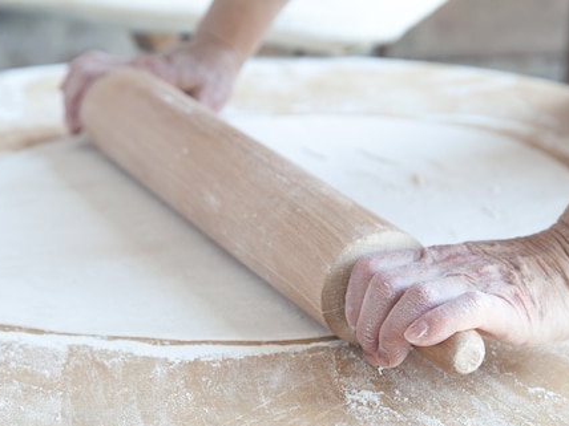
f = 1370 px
the floured rolling pin at x=249, y=201 breadth ... 6.5 centimetres
